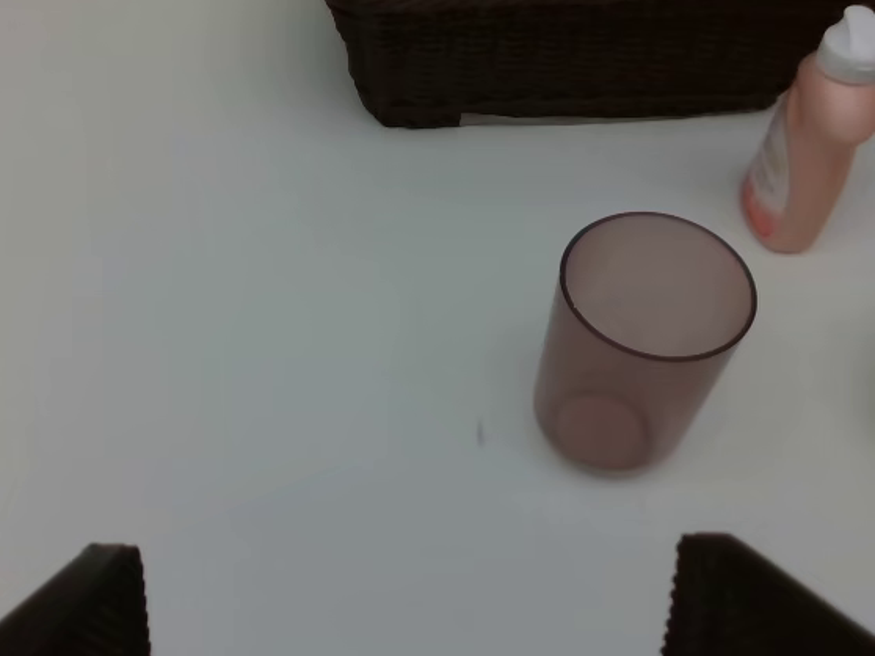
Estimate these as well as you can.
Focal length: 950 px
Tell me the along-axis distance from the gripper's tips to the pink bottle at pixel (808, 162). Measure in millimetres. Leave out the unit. 328
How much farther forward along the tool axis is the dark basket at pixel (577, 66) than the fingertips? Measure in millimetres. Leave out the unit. 407
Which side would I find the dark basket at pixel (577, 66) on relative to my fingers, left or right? right
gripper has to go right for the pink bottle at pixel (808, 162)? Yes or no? Yes.
